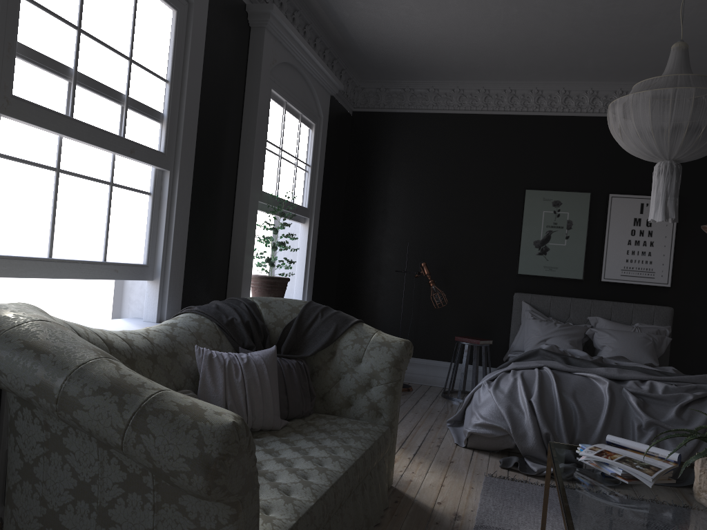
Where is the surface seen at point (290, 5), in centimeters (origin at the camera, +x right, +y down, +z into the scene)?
(-59, -255, 575)

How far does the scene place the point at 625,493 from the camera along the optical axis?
2471mm

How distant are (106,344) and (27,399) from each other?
99 centimetres

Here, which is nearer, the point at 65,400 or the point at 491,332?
the point at 65,400

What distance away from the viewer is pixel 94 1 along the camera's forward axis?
3194 mm

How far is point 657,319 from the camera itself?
7.08 m

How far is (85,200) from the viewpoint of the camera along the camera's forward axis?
3344 mm

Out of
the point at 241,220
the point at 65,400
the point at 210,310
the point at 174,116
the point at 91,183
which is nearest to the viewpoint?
the point at 65,400

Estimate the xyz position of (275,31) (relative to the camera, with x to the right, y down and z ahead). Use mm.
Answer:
(-665, -2087, 5194)

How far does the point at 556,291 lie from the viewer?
24.7ft

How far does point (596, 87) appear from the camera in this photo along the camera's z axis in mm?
7371

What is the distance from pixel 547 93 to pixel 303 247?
3638 mm

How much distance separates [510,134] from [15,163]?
6.14m

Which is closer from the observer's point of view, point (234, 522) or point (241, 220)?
point (234, 522)

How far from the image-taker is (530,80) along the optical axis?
751 centimetres

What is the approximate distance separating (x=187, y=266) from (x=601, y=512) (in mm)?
3237

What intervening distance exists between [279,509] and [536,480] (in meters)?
2.65

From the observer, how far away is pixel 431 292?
716cm

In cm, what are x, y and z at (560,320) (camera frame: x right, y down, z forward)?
(249, 52, 734)

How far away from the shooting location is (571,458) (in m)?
2.91

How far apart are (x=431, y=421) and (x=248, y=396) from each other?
3.07 meters

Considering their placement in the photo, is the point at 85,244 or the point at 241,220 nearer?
the point at 85,244

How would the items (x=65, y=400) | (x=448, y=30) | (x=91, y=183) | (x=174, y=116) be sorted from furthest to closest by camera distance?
1. (x=448, y=30)
2. (x=174, y=116)
3. (x=91, y=183)
4. (x=65, y=400)
